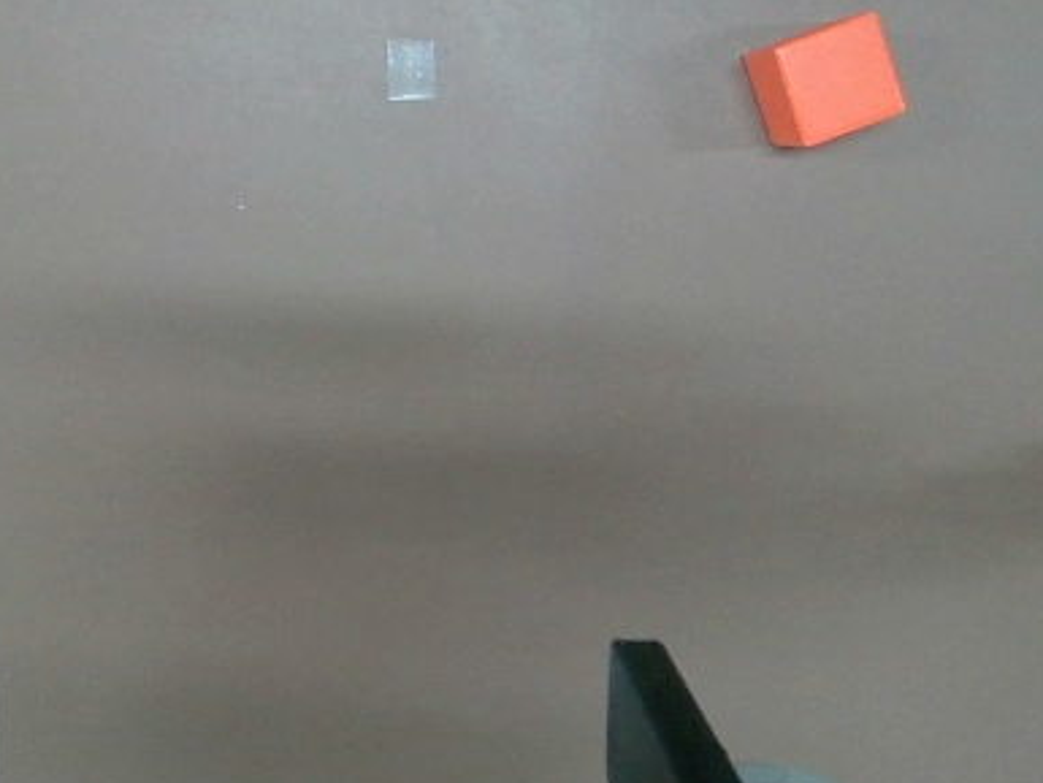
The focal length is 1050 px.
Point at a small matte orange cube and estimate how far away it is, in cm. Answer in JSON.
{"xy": [827, 85], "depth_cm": 48.2}
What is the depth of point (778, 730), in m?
0.57
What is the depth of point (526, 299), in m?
0.55
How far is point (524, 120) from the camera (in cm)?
53.8
